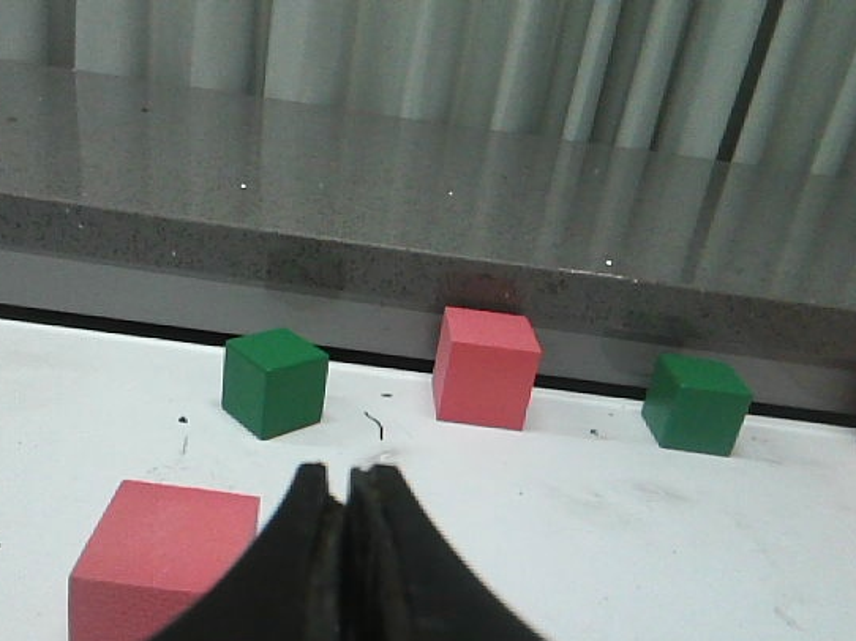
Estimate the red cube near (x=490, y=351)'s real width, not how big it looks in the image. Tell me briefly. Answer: Close to 0.067 m.
